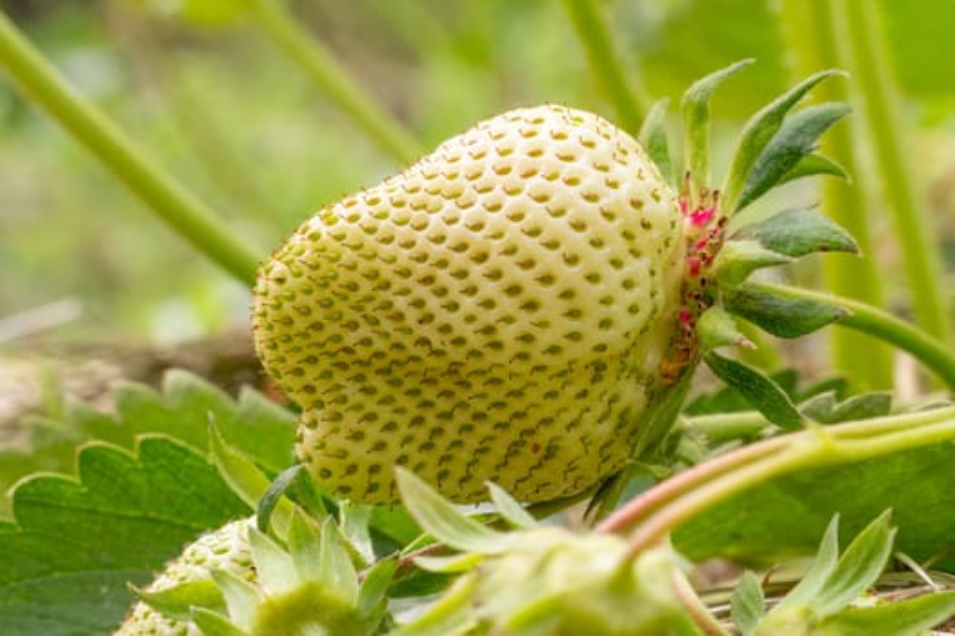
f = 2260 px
How long is the green sepal seen at (763, 137) in reality?

roughly 1.4 centimeters

Give your best guess for how wide the unripe strawberry seen at (481, 313) is.

roughly 2.8 centimeters

